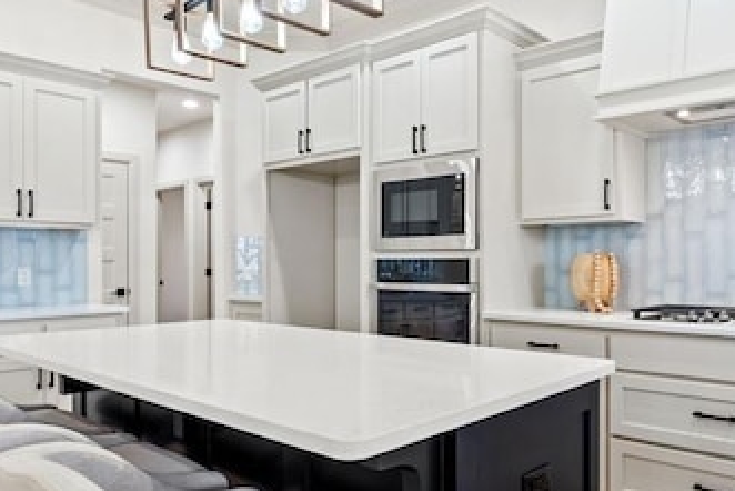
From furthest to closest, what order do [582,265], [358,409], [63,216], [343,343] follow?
[63,216], [582,265], [343,343], [358,409]

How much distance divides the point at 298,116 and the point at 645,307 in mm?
2531

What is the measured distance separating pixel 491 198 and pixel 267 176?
1855 millimetres

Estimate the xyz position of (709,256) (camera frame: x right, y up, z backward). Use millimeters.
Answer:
(1682, -55, -3009)

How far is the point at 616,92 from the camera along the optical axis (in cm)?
285

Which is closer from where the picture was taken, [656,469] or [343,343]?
[343,343]

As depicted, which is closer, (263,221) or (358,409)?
(358,409)

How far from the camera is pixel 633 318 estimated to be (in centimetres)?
280

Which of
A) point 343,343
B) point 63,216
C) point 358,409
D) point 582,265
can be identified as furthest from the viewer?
point 63,216

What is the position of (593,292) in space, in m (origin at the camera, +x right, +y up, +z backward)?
(1.16, -0.24, -3.17)

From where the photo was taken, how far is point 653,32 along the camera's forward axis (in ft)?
9.15

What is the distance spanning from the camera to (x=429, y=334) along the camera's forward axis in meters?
3.50

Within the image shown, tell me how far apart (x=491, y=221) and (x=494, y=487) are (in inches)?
85.3

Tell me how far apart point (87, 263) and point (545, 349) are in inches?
123

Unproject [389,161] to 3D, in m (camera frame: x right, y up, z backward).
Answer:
(0.15, 0.49, -3.78)

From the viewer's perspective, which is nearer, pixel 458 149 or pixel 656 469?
pixel 656 469

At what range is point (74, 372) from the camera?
169 cm

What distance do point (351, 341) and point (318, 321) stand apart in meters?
2.67

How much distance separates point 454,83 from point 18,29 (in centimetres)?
277

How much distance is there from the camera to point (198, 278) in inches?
282

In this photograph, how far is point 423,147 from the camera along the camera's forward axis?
11.8ft

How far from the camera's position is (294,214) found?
4.68 m

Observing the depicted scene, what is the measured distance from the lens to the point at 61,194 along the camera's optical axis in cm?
411
